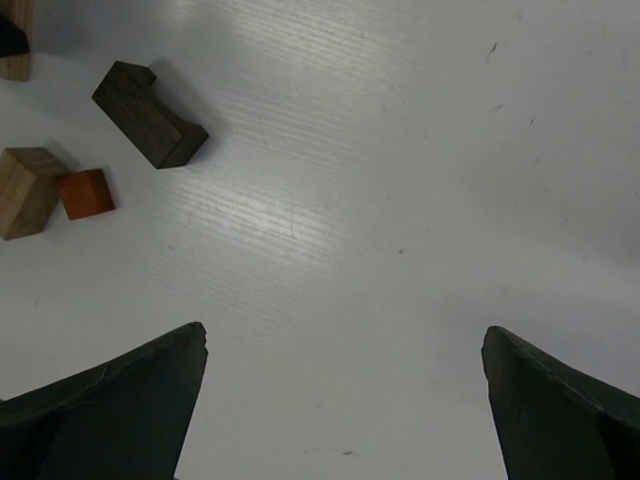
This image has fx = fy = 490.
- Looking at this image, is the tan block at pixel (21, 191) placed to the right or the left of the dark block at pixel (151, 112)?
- left
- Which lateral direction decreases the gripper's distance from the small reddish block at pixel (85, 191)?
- left
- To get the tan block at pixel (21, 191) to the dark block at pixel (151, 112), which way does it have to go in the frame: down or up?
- up
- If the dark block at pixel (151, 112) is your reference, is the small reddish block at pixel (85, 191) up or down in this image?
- down
